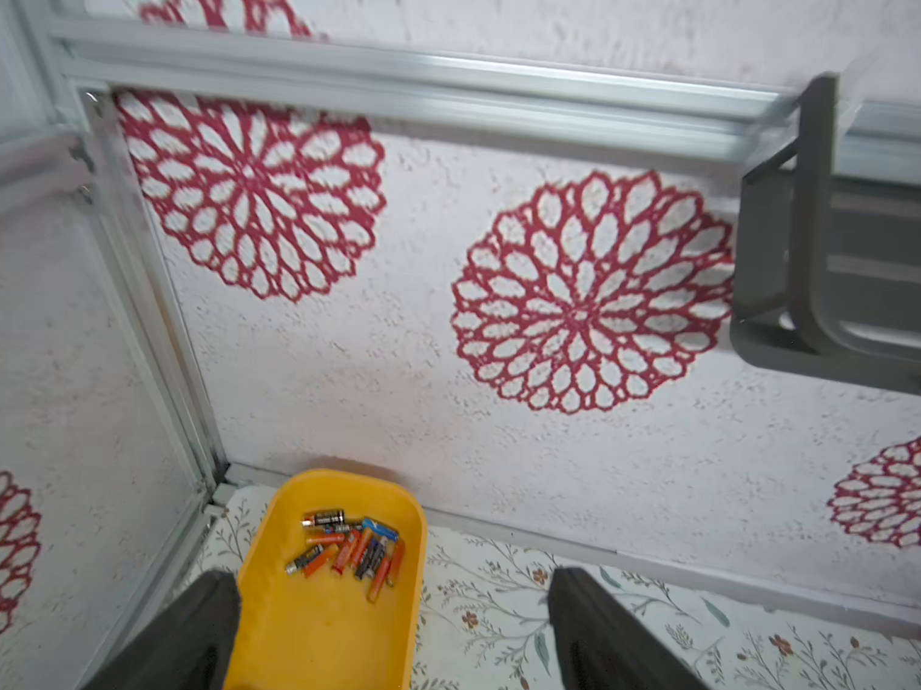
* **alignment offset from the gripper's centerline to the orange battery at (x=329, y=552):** left by 8.0cm; down by 28.0cm
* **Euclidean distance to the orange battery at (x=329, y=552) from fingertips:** 37.7cm
